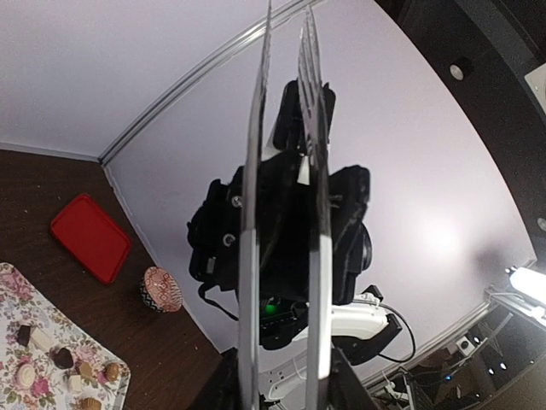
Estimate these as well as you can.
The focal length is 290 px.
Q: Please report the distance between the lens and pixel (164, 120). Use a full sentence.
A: From where the picture was taken, pixel (164, 120) is about 77.6 cm away.
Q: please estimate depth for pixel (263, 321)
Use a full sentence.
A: Pixel (263, 321) sits 25.5 cm from the camera.
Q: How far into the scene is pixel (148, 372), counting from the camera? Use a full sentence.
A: The estimated depth of pixel (148, 372) from the camera is 46.9 cm.
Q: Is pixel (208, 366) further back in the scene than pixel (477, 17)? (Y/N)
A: N
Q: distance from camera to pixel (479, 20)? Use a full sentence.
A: Pixel (479, 20) has a depth from the camera of 138.0 cm.
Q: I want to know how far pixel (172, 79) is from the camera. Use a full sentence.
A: Pixel (172, 79) is at a depth of 71.8 cm.
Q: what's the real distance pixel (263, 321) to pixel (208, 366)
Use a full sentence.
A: The distance separating pixel (263, 321) and pixel (208, 366) is roughly 50.6 cm.
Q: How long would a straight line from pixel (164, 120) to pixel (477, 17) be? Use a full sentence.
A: Going straight from pixel (164, 120) to pixel (477, 17) covers 215.5 cm.
